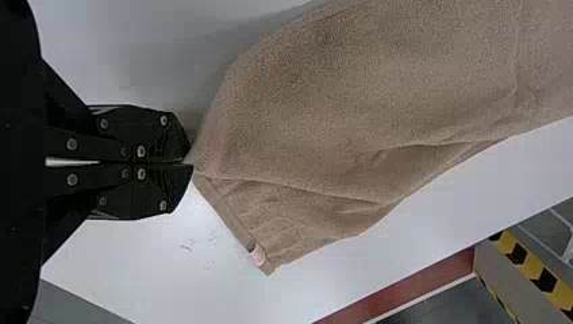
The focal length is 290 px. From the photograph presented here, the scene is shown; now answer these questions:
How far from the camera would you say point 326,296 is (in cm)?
49.1

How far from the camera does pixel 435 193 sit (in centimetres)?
40.4

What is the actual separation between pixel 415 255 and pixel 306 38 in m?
0.412

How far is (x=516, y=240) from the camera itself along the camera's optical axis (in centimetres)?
190.3

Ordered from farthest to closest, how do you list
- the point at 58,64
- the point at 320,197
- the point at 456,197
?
the point at 456,197 → the point at 320,197 → the point at 58,64

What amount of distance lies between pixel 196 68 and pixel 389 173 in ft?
0.746

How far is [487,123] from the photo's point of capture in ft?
1.046

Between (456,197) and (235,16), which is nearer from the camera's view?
(235,16)

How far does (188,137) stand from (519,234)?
2351 millimetres

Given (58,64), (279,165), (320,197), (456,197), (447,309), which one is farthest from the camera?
(447,309)

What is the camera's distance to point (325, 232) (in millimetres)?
361

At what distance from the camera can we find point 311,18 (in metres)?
0.229

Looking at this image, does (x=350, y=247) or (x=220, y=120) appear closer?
(x=220, y=120)

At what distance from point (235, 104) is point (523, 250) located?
2.305m

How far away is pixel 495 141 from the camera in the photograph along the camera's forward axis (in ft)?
1.152

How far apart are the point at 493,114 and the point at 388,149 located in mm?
120

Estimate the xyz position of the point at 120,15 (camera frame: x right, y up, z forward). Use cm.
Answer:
(-11.6, 9.9, 19.8)

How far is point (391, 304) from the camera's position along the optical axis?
255.2cm

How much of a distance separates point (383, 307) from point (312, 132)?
272.5cm

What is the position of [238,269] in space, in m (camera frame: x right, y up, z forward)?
(-0.070, -0.145, 0.389)

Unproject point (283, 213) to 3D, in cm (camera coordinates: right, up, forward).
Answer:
(-0.9, -6.1, 33.8)

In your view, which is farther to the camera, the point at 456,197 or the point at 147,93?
the point at 456,197

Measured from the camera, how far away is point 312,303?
0.494 meters
